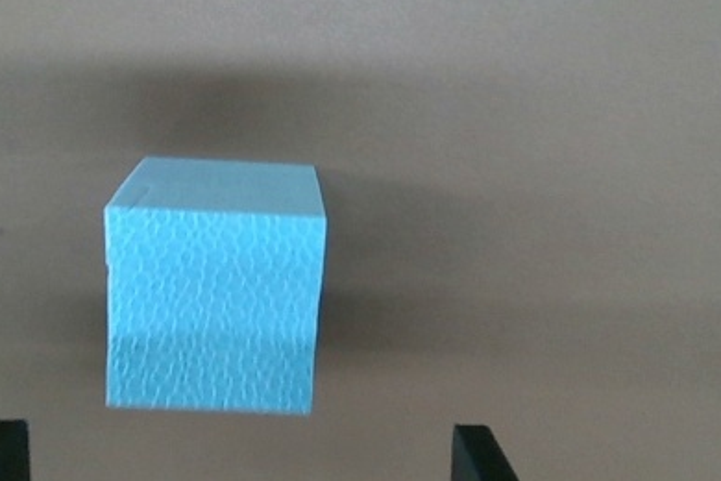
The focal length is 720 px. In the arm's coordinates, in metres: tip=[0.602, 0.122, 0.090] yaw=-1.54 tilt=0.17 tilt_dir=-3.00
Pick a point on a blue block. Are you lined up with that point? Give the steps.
Blue block: at (213, 287)
Going straight down, the gripper lands at: (250, 340)
Offset right in the picture ~ -0.010 m
Offset up in the picture ~ 0.017 m
Picture right, in the arm's axes = (cos(yaw), sin(yaw)) = (cos(-1.54), sin(-1.54)) = (0.031, -1.000)
Picture up, in the arm's axes = (-sin(yaw), cos(yaw)) = (1.000, 0.031)
Move = offset right * picture right + offset up * picture up = -0.010 * (0.031, -1.000) + 0.017 * (1.000, 0.031) = (0.017, 0.011) m
New position = tip + move = (0.602, 0.122) + (0.017, 0.011) = (0.619, 0.133) m
Length of the move = sqrt(0.017**2 + 0.011**2) = 0.02025 m
Lined up (within 0.02 m)? 0.02025 >= 0.02, so no
